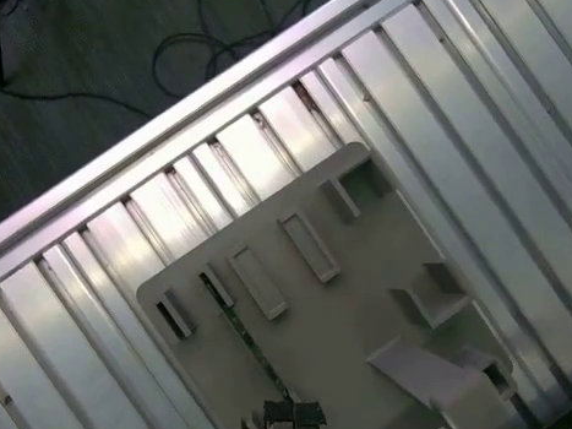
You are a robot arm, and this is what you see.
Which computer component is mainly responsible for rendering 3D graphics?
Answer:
The GPU (graphics processing unit)
Depth check: which is nearer the camera, the grey holder at (361,255) or pixel (65,9)?
Answer:
the grey holder at (361,255)
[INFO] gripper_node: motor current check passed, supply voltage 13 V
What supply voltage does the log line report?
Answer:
13 V
How far is pixel (82,137) from the slatted tabletop at (56,342)? Roughly is fine.
Answer:
94 cm
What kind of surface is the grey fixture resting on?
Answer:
It rests on a shiny, silver metal surface with parallel grooves.
Depth of pixel (87,365) from the viewer? Roughly is fine.
Answer:
35 cm
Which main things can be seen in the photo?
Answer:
Grey molded fixture, thin green strip, gripper tips, ridged metal surface, black cables
Distance from camera to the slatted tabletop at (56,342): does it exceed 61 cm? (yes/no)
Answer:
no
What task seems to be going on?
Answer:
A gripper seems to be inserting a thin green board into a slot of a grey fixture, or removing it.
